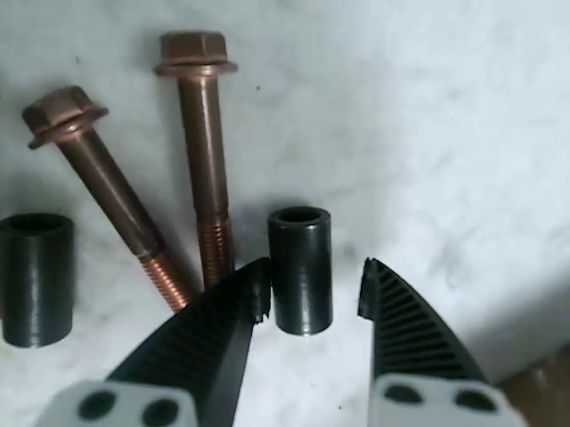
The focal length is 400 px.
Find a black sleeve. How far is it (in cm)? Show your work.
Position in the image: (302, 258)
Endpoints: (299, 206), (302, 335)
Size in pixels = sqrt((302 - 299)^2 + (335 - 206)^2) = 129 px
Actual size ≈ 3.7 cm
Distance = focal length * actual size / size in pixels = 400 * 3.7 / 129 = 11.5 cm
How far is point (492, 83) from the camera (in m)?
0.110
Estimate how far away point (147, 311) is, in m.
0.123
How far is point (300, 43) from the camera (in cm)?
10.5
